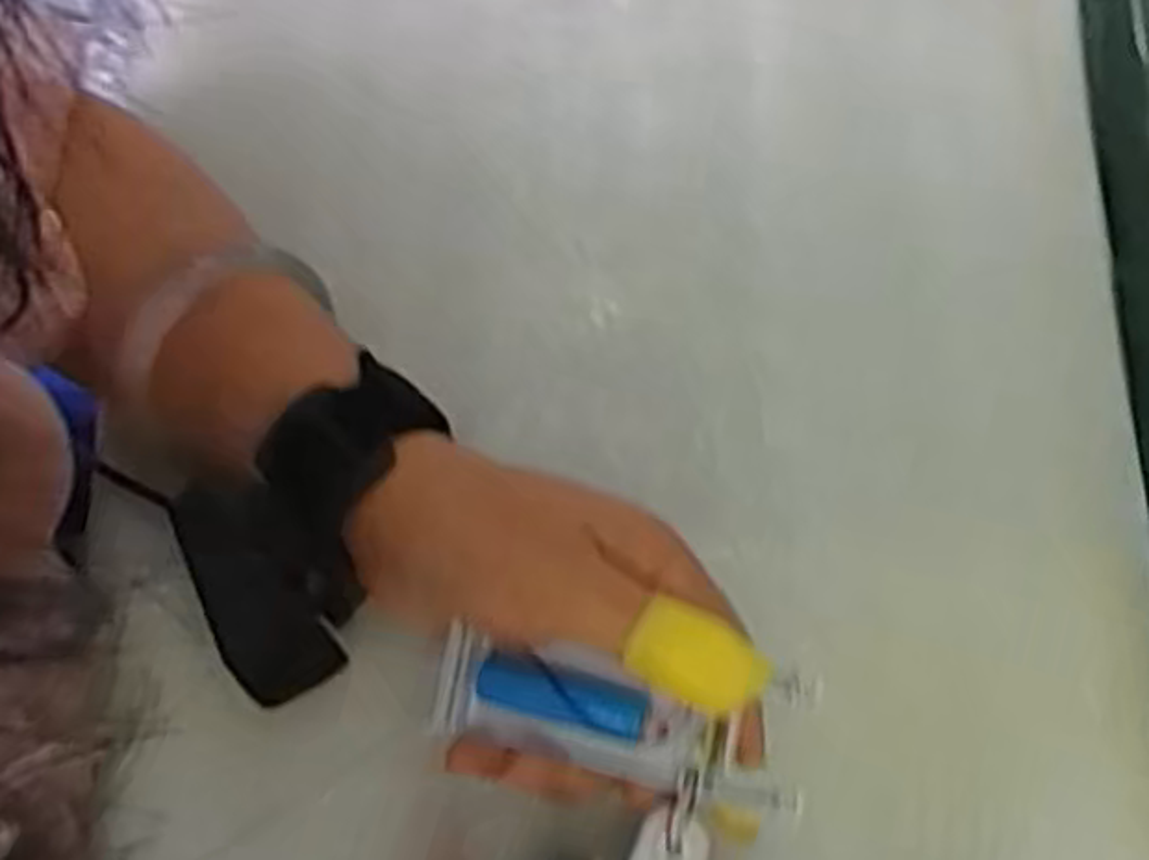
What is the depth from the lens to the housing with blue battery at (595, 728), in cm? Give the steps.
Opposite edges: (435, 693), (800, 796)
True size parallel to the image plane ≈ 10.4 cm
Size in the image = √((800 − 435)² + (796 − 693)²) = 379 px
Focal length ≈ 1170 px
Distance = focal length × true size / size in the image = 1170 × 10.4 / 379 = 32.1 cm
